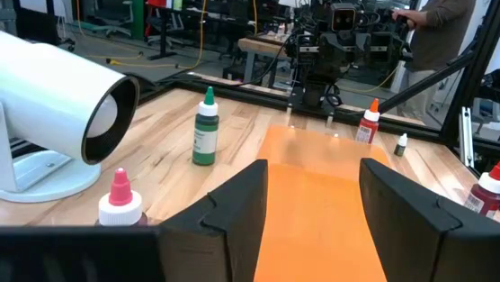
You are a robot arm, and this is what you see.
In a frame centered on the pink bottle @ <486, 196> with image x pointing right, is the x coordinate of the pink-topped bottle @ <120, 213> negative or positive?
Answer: negative
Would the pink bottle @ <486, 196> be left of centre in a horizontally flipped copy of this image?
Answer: yes
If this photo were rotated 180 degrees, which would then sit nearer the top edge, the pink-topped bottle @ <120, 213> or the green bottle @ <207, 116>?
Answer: the pink-topped bottle
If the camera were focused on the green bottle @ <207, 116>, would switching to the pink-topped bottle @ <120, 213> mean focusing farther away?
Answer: no
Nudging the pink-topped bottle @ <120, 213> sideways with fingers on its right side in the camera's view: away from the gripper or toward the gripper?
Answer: away from the gripper
